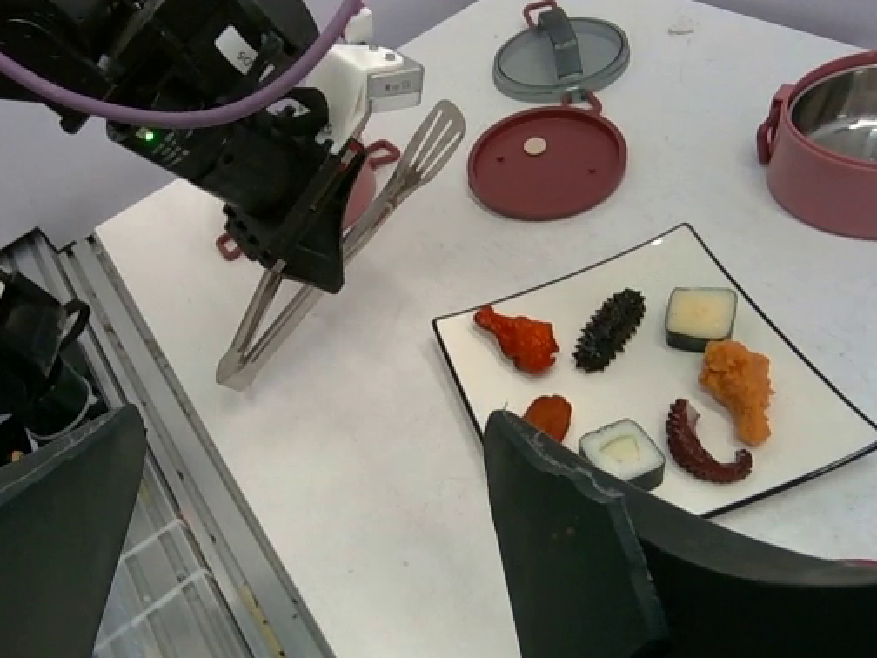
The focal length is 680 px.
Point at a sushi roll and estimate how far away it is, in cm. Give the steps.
Pixel: (622, 449)
Opposite edges: (599, 430), (656, 486)
Size in the image = √((656 - 599)² + (486 - 430)²) = 80 px
Actual size ≈ 4.7 cm
Distance from the camera = focal length · actual size / size in the image = 680 · 4.7 / 80 = 40.0 cm
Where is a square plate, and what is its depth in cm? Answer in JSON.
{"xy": [822, 432], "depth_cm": 42.2}
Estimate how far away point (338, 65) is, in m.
0.36
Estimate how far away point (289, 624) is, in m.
0.45
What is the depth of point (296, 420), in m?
0.55
